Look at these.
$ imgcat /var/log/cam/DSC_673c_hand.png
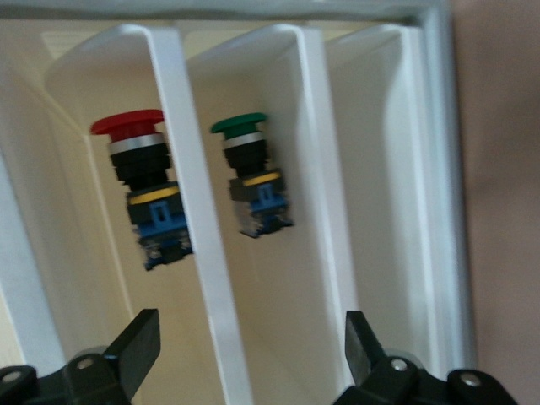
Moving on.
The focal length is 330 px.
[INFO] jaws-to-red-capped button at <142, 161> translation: 55 mm to the left, then 84 mm up, then 7 mm forward
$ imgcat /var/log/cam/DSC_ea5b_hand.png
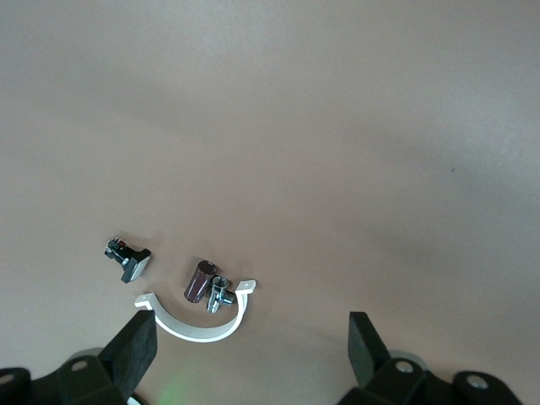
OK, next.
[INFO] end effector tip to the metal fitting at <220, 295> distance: 339 mm
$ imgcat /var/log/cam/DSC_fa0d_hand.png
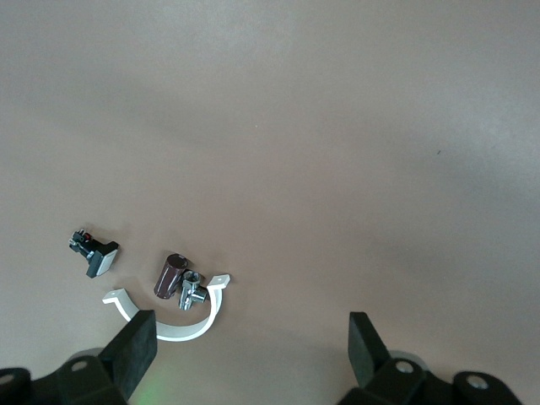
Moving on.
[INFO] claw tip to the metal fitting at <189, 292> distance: 317 mm
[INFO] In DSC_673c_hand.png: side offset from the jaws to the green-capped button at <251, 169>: 3 mm to the left
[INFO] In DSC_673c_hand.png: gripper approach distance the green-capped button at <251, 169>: 54 mm
